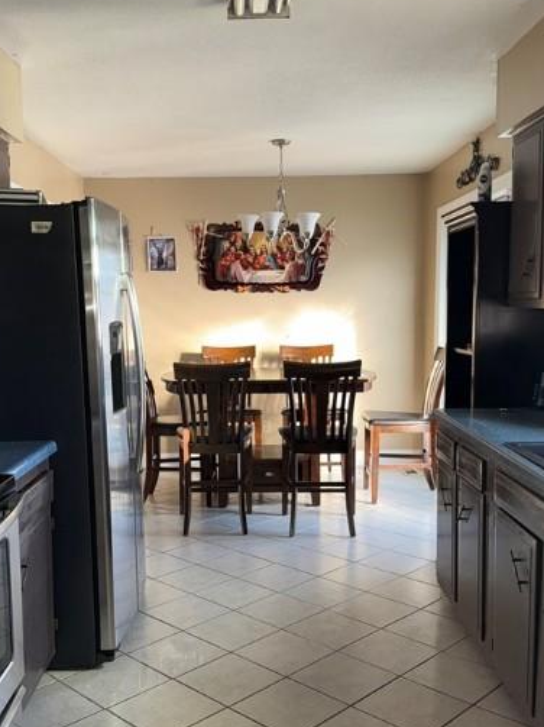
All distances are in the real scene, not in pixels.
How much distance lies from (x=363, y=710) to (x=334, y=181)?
15.8 feet

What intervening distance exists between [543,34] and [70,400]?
232 centimetres

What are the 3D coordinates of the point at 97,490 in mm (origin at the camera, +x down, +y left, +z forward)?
(473, 650, 2767)

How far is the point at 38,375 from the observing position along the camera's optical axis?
2716 mm

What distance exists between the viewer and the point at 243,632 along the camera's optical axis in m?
3.10

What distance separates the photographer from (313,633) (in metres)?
3.09

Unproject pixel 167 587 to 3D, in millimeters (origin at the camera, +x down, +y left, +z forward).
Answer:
(1096, 514, 3623)

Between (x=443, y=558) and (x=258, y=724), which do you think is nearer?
(x=258, y=724)

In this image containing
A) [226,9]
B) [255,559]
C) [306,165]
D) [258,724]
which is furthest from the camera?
[306,165]

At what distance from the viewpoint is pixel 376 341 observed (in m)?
6.52

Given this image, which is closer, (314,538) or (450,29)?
(450,29)

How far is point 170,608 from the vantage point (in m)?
3.36

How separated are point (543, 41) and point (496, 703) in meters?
2.49

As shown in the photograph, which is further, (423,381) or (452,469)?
(423,381)

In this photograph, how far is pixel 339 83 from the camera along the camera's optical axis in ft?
12.6

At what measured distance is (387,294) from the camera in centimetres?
648

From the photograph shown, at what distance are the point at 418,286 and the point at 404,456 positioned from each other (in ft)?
5.82

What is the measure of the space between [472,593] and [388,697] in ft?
1.76

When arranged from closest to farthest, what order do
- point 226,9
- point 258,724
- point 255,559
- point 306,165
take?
point 258,724
point 226,9
point 255,559
point 306,165

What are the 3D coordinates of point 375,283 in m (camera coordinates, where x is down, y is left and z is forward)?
(-0.68, -0.88, 6.48)

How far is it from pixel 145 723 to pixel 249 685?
1.37ft

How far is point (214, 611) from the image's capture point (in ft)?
10.9

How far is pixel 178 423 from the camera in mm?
5130
